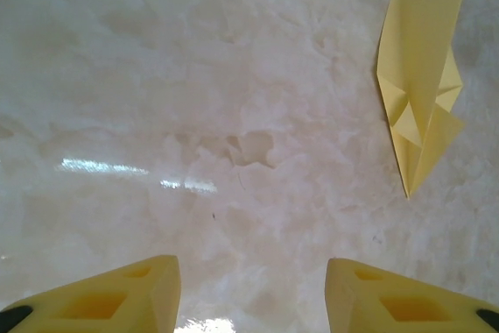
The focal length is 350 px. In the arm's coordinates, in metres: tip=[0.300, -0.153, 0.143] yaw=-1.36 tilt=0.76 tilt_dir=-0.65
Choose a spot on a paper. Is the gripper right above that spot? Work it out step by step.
Paper: pixel (418, 78)
Spot straight below the gripper: (122, 208)
Offset right in the image ≈ 0.248 m
Offset up in the image ≈ 0.100 m
Image right, in the arm's axes = (cos(yaw), sin(yaw)) = (cos(-1.36), sin(-1.36)) = (0.209, -0.978)
Image up, in the arm's axes = (-sin(yaw), cos(yaw)) = (0.978, 0.209)
Move = offset right × image right + offset up × image up = 0.248 × (0.209, -0.978) + 0.100 × (0.978, 0.209) = (0.150, -0.222) m
New position = tip + move = (0.300, -0.153) + (0.150, -0.222) = (0.450, -0.375) m
Length of the move = √(0.150² + (-0.222)²) = 0.268 m
Lined up (within 0.02 m)? 0.268 ≥ 0.02, so no
